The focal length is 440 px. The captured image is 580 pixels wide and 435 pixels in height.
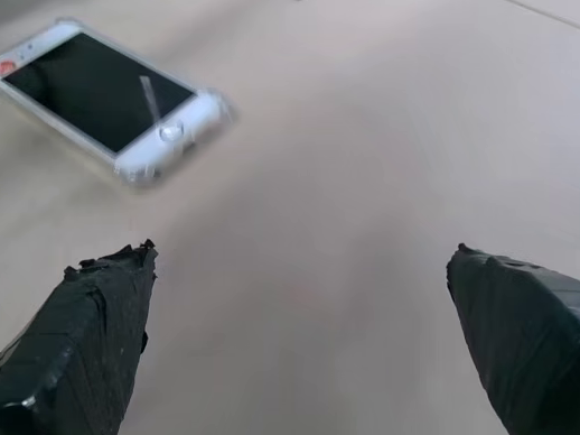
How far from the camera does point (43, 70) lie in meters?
0.223

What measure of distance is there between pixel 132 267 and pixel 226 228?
8.4 centimetres

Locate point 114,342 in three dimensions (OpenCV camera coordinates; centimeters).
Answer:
(-3.0, 2.2, 7.3)

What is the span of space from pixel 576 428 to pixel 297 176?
136 mm

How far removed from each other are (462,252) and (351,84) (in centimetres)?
13.9

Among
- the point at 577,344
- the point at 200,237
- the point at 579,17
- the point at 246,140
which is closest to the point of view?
the point at 577,344

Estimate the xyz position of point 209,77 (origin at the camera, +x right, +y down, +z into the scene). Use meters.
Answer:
(-0.042, -0.072, 0.228)

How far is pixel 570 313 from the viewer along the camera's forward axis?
68 mm

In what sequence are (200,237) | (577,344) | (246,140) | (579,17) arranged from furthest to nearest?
1. (579,17)
2. (246,140)
3. (200,237)
4. (577,344)

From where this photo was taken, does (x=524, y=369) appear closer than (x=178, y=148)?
Yes

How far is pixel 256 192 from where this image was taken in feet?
0.598

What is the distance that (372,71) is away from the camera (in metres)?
0.225

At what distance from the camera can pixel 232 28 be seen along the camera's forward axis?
0.253 metres

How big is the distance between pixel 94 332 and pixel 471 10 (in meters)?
0.268

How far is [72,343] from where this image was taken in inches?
2.31

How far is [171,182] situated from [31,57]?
0.120m

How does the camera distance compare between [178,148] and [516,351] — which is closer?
[516,351]

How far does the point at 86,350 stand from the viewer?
6.2 cm

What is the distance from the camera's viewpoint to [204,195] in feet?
0.599

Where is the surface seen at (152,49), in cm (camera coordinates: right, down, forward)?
(-7.7, -9.4, 24.4)

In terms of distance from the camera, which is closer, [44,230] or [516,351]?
[516,351]

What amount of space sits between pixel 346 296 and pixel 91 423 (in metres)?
0.089

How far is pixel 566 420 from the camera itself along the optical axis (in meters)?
0.066
